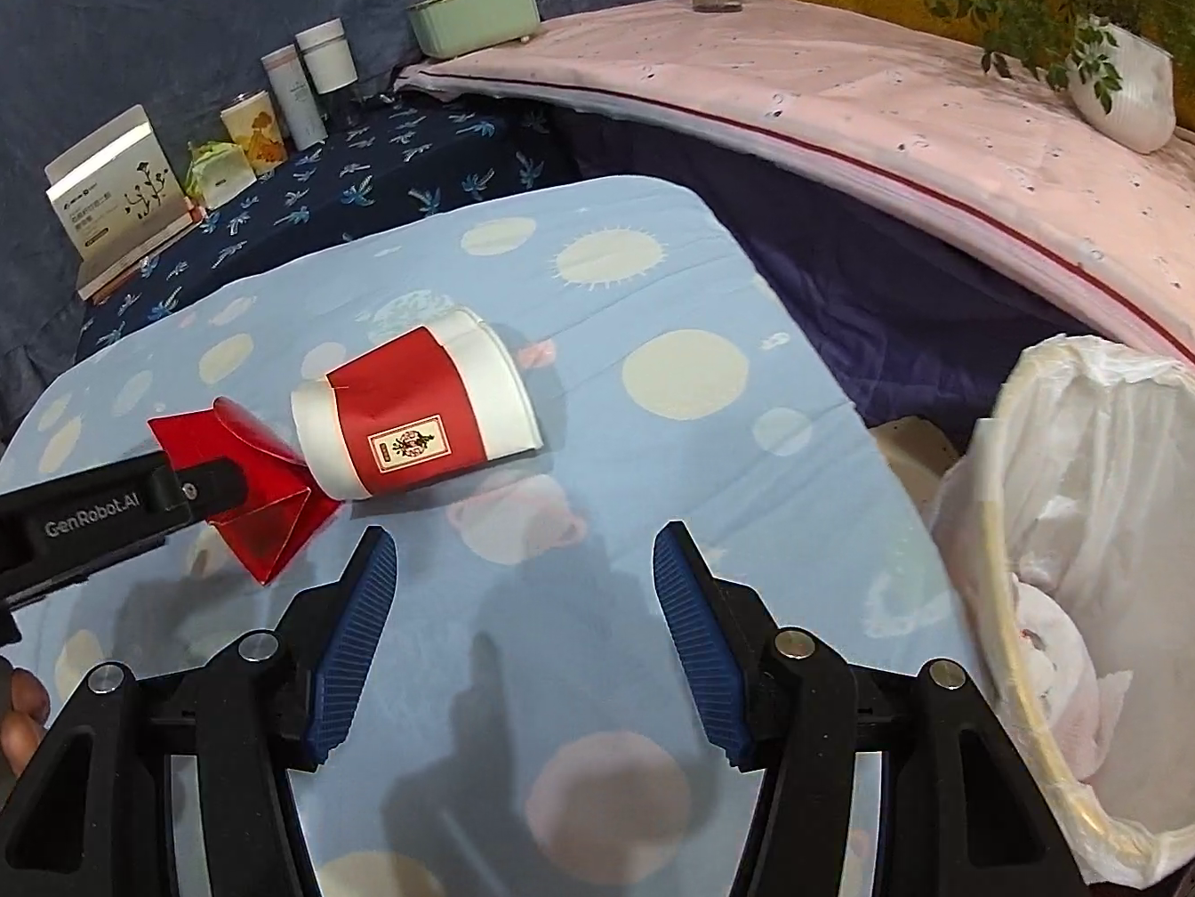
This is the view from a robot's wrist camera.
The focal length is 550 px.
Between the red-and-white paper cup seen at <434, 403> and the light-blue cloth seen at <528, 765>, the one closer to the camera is the light-blue cloth.
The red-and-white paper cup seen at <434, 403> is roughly 8.6 cm across.
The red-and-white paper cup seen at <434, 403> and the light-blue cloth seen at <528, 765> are 12.7 cm apart.
